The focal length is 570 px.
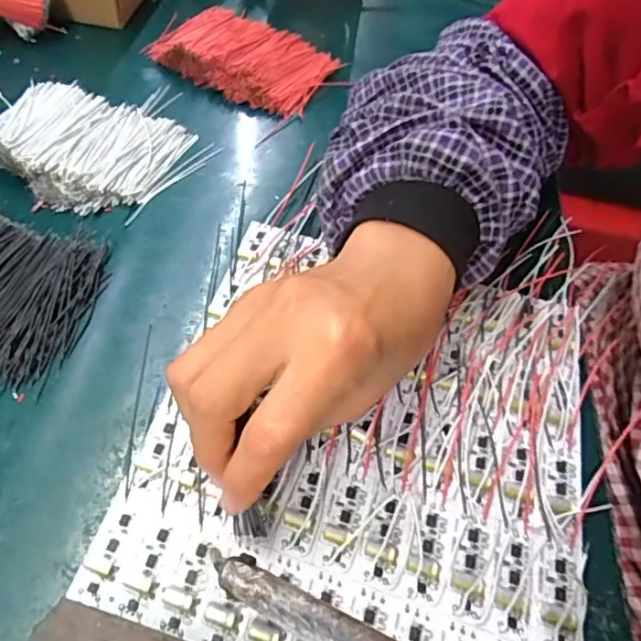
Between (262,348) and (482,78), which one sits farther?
(482,78)

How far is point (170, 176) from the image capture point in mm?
378

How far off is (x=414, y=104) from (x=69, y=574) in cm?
28.5

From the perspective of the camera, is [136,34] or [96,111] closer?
[96,111]

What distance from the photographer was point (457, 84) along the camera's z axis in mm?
325

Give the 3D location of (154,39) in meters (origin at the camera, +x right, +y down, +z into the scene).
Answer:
(-0.147, -0.247, 0.477)

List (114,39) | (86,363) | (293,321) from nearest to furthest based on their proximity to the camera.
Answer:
(293,321) → (86,363) → (114,39)

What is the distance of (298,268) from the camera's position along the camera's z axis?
1.116 feet

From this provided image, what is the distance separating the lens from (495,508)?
27.2cm

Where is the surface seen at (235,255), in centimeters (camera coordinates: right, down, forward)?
(-5.4, -4.0, 34.4)

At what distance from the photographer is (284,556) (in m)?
0.24

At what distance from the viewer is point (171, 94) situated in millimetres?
431

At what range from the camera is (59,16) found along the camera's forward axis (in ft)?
1.51

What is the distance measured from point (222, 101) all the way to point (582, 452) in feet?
1.11

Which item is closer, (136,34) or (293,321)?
(293,321)

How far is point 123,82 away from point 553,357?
1.178 ft

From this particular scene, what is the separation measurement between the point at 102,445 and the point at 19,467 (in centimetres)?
3.8

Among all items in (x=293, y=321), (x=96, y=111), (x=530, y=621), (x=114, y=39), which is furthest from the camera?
(x=114, y=39)

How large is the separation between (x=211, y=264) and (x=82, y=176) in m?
0.10

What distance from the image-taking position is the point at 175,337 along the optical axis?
0.30 meters

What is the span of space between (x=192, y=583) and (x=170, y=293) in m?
0.16

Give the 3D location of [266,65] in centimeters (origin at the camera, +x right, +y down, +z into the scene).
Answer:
(-4.5, -20.4, 44.8)

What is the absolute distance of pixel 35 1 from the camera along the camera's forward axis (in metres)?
0.43
